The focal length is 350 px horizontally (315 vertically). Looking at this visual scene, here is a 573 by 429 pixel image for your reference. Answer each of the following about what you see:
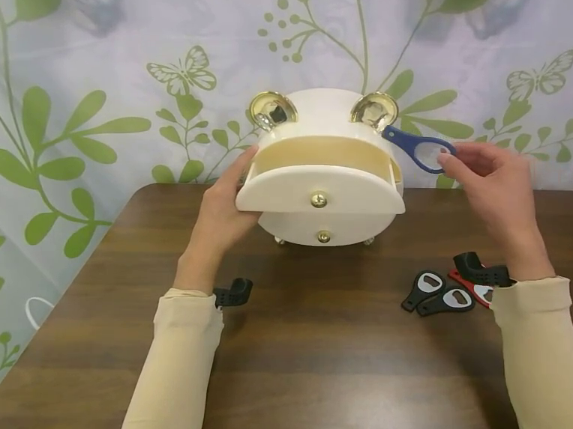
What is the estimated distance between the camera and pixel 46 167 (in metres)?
0.62

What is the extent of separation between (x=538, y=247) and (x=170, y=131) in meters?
0.68

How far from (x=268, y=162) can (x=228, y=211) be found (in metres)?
0.09

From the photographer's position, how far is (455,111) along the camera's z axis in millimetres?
583

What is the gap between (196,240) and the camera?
44.4 centimetres

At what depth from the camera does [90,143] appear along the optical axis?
0.68 metres

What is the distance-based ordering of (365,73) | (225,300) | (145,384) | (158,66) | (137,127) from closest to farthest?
(145,384) < (225,300) < (365,73) < (158,66) < (137,127)

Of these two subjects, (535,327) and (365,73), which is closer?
(535,327)

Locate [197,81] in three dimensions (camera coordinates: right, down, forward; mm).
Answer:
(-154, -260, 649)

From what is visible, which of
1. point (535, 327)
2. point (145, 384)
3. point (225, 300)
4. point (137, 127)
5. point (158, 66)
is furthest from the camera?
point (137, 127)

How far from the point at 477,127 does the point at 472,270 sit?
36.5 cm

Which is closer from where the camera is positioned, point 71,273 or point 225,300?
point 225,300

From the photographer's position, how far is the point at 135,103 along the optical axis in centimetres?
69.3

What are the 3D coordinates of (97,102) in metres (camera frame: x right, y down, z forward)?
(-0.320, -0.213, 0.657)

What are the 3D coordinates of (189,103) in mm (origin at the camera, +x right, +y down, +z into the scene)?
(-178, -229, 689)

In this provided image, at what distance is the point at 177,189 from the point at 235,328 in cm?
42.3

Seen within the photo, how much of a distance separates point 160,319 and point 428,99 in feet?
1.78

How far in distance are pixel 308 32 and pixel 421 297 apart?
19.47 inches

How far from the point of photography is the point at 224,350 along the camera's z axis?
0.49 m

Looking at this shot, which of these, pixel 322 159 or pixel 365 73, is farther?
pixel 365 73

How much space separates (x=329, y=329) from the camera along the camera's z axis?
49.6cm

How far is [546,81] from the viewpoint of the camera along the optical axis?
1.817 feet

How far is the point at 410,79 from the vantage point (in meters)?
0.57
